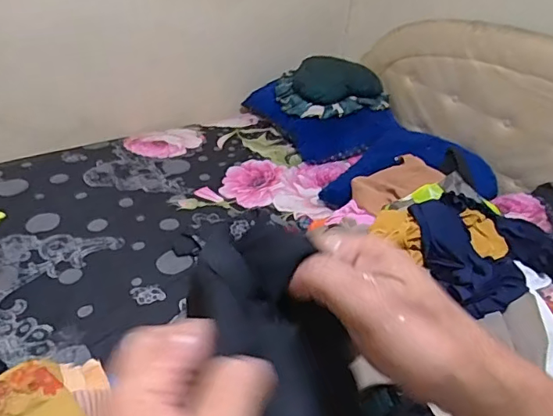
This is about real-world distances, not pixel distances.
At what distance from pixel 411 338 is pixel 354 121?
144.2 centimetres

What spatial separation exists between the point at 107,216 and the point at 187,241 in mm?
226

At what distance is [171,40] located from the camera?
5.612 feet

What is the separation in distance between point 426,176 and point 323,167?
39.2 cm

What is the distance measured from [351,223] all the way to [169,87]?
100.5 cm

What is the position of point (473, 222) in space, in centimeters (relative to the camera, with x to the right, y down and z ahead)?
(34.3, 2.5, 86.7)

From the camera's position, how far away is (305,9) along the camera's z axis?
1.96 m

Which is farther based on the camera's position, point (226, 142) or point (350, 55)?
point (350, 55)

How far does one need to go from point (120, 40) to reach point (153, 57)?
0.384 feet

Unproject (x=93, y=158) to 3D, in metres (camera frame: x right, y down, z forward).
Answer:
(-0.524, -0.142, 1.425)

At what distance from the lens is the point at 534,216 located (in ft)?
3.81

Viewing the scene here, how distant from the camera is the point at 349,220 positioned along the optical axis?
100.2cm

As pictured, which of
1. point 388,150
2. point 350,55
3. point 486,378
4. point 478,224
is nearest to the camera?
point 486,378

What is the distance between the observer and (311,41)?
201.7cm

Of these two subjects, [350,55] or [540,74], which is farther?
[350,55]

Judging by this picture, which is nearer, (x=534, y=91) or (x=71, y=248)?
(x=71, y=248)

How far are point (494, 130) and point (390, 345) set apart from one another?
139.6 cm

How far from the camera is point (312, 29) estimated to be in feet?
6.54

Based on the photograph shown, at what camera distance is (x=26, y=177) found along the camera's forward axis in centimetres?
132.4

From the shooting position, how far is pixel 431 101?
62.93 inches

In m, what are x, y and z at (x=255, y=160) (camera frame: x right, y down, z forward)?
(-0.061, -0.140, 1.473)

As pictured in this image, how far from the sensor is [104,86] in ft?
5.29

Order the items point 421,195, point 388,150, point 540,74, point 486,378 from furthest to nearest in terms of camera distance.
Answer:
point 388,150 → point 540,74 → point 421,195 → point 486,378
